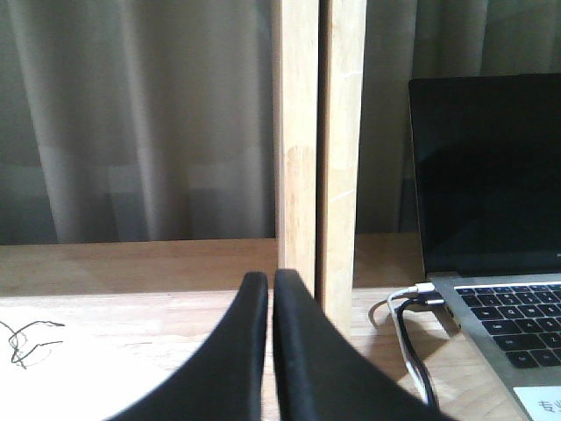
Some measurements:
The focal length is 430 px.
Prompt: Range to the surface at (114, 173)? (in cm) Answer in a sentence.
Response: That's 60.7 cm.

Prompt: which one closer to camera, the surface at (299, 169) or the surface at (434, 147)? Tell me briefly.
Response: The surface at (299, 169), I think.

Prompt: In the actual world, the surface at (299, 169) is how far from the surface at (114, 173)? (in cm) Tell me briefly.
Response: Estimated: 42.3 cm.

Prompt: Which has the lower depth value, the surface at (30, 394) or the surface at (535, 151)? Tell me briefly.
Response: The surface at (30, 394), by the look of it.

Prompt: How far do you reckon the surface at (30, 394) is from the surface at (434, 147)? (in cm) Tell me briefly.
Response: Estimated: 43.2 cm.

